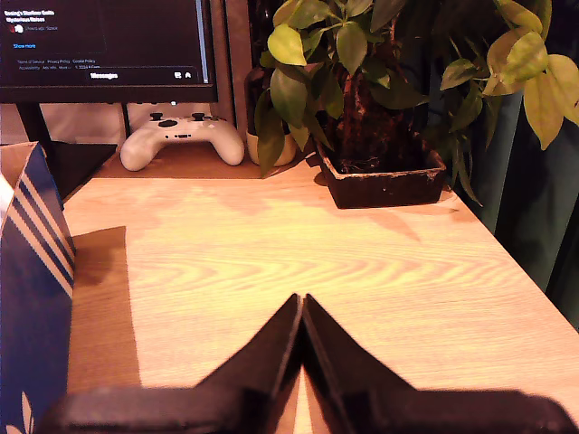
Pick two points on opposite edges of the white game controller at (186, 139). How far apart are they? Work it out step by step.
Real size ≈ 14.7 cm
Endpoints: (124, 143), (239, 136)
Size in the image = √((239 - 124)² + (143 - 136)²) = 115 px
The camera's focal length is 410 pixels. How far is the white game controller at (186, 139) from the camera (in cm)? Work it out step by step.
Distance = focal length × real size / size in the image = 410 × 14.7 / 115 = 52.4 cm
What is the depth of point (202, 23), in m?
0.388
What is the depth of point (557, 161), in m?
0.567
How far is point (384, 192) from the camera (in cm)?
44.1
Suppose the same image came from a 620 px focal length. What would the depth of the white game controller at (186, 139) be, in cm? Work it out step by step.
Distance = focal length × real size / size in the image = 620 × 14.7 / 115 = 79.3 cm
